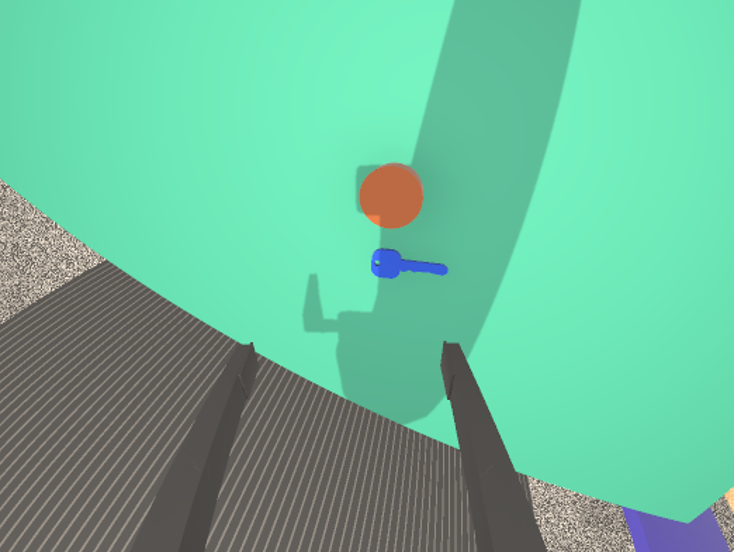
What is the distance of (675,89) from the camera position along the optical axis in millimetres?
161

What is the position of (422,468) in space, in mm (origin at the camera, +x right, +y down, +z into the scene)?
(116, 402, 692)

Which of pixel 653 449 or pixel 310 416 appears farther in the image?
pixel 310 416

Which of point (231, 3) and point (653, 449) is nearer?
point (231, 3)

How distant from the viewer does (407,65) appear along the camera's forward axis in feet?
0.633

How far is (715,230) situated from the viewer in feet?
0.614

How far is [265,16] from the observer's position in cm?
19.1

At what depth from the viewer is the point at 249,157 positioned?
9.03 inches

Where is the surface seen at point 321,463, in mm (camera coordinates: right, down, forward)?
(-84, 338, 600)

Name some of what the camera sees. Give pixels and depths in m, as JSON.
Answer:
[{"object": "key", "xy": [398, 265], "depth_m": 0.238}, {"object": "cylinder", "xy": [391, 196], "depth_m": 0.202}]

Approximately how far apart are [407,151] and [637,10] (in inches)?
7.47

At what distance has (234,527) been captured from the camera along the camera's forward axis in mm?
425

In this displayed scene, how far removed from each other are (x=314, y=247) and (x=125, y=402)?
50.6cm

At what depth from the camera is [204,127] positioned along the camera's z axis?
0.740ft

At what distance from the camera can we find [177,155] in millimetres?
236

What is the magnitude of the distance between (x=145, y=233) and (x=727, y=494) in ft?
6.382

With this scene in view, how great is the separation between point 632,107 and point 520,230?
11.5 cm

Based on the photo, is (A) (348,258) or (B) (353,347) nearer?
(A) (348,258)
